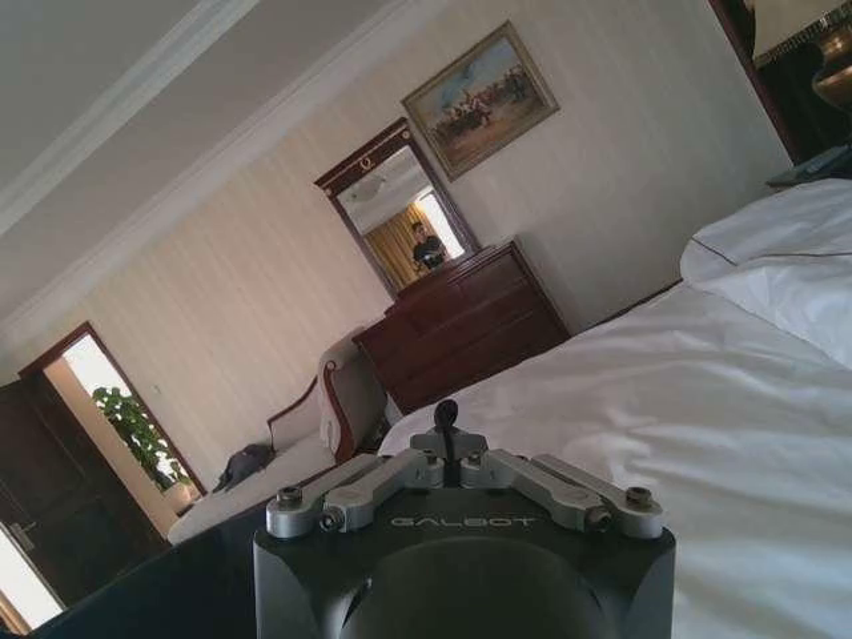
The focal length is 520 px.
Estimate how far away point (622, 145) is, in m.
3.16
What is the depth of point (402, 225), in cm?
350.4
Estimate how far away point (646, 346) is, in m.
1.18
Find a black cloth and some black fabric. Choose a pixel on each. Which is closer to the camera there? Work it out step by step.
Black cloth: pixel (430, 249), depth ≈ 350.7 cm
Black fabric: pixel (256, 455), depth ≈ 385.9 cm
Compare the depths: 350.7 < 385.9
Closer to the camera: black cloth
